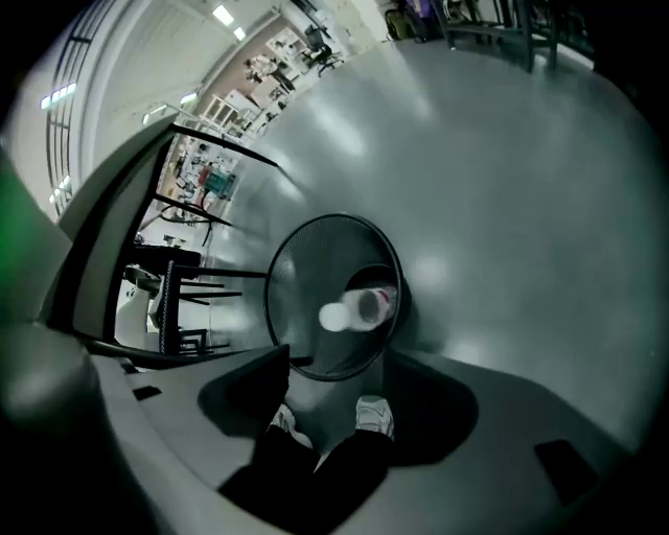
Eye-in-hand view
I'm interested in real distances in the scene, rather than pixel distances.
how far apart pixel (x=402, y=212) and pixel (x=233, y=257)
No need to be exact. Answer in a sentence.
The distance separating pixel (x=402, y=212) and pixel (x=233, y=257) is roughly 114 centimetres.

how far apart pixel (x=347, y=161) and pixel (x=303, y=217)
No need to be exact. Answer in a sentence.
The distance separating pixel (x=347, y=161) and pixel (x=303, y=217) is roughly 30 centimetres.

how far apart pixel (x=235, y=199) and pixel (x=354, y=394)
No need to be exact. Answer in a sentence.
The distance separating pixel (x=235, y=199) and pixel (x=354, y=394) is roughly 180 centimetres.

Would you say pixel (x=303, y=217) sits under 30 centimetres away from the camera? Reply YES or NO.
NO.

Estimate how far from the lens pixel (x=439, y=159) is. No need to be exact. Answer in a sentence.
The distance from the camera to pixel (x=439, y=159) is 37 centimetres.

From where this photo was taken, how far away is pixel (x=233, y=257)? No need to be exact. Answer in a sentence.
The estimated depth of pixel (x=233, y=257) from the camera is 106 centimetres.

